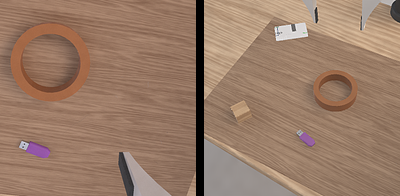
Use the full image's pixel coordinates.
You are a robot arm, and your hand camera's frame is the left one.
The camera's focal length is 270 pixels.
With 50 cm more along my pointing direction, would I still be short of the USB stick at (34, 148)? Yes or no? no
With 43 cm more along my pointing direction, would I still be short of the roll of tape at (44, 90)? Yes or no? no
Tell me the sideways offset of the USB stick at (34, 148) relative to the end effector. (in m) left: 0.040 m
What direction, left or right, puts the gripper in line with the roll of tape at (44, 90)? left
